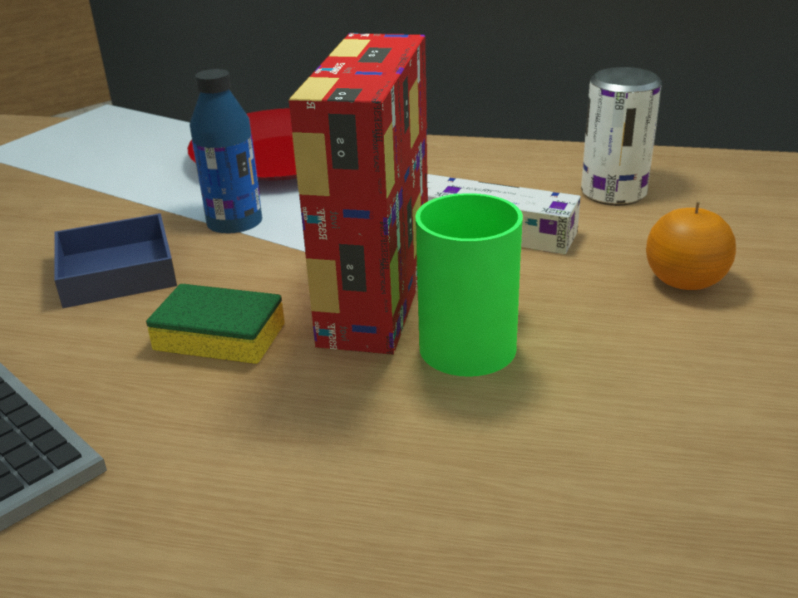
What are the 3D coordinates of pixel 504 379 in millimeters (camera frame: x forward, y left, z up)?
(618, -76, -58)

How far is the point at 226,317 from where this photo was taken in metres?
0.648

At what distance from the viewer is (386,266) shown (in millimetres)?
606

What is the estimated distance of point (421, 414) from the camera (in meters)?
0.587

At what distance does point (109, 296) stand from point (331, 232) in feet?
0.799

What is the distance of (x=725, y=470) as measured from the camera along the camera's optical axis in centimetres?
53.2

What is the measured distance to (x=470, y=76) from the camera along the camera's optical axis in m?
1.290

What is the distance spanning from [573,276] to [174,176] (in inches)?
18.44

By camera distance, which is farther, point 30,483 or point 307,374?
point 307,374

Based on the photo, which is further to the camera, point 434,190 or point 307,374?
point 434,190

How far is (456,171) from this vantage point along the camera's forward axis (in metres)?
0.936

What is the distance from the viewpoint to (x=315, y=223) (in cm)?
59.8

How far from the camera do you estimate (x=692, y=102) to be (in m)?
1.238

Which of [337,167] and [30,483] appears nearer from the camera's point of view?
[30,483]

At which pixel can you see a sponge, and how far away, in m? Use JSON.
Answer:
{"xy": [216, 323], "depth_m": 0.642}

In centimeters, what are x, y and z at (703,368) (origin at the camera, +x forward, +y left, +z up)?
(62.1, -22.2, -5.1)

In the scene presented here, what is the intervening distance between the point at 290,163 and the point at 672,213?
0.443 metres

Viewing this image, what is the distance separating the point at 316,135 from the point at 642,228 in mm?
378

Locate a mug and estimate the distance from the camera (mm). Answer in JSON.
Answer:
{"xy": [468, 282], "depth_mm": 580}
